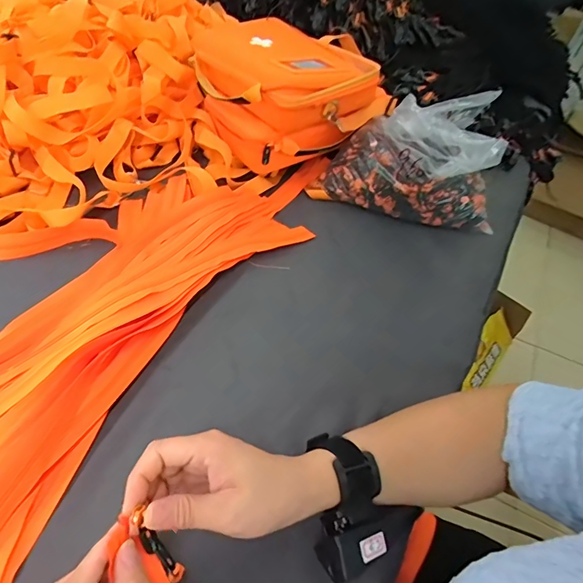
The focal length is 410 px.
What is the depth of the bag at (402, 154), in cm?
57.2
